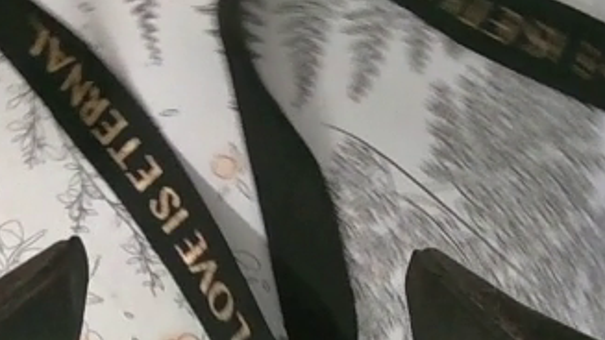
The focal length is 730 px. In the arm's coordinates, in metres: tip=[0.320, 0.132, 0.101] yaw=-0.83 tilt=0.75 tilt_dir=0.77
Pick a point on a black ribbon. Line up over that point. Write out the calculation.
Black ribbon: at (548, 41)
Going straight down, the gripper lands at: (258, 195)
Error right in the picture ≈ 0.090 m
Error up in the picture ≈ 0.049 m
Picture right, in the arm's axes = (cos(yaw), sin(yaw)) = (cos(-0.83), sin(-0.83)) = (0.675, -0.738)
Picture up, in the arm's axes = (-sin(yaw), cos(yaw)) = (0.738, 0.675)
Move = error right × picture right + error up × picture up = 0.090 × (0.675, -0.738) + 0.049 × (0.738, 0.675) = (0.097, -0.033) m
New position = tip + move = (0.320, 0.132) + (0.097, -0.033) = (0.417, 0.099) m
Length of the move = √(0.097² + (-0.033)²) = 0.102 m
Already lined up (within 0.02 m)? 0.102 ≥ 0.02, so no
